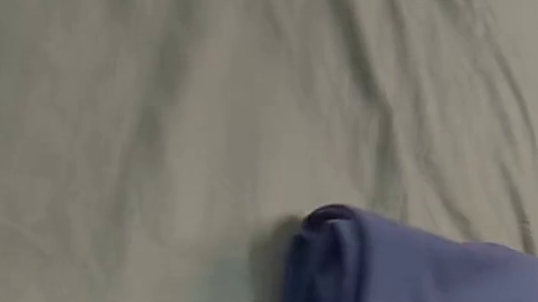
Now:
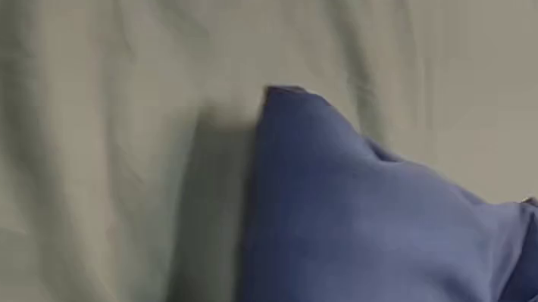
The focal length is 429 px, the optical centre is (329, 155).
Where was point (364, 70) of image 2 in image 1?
[526, 217]
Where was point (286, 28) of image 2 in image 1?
[493, 205]
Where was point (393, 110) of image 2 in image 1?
out of view
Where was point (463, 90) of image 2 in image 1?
out of view
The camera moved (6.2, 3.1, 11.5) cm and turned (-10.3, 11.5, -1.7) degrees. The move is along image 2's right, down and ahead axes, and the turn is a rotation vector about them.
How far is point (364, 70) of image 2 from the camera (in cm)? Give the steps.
In image 1: (526, 217)
Lens distortion: too large to triangulate
Depth by eye ≈ 18.2 cm
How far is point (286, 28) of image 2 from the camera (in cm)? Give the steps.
In image 1: (493, 205)
Lens distortion: too large to triangulate
Depth by eye ≈ 14.5 cm
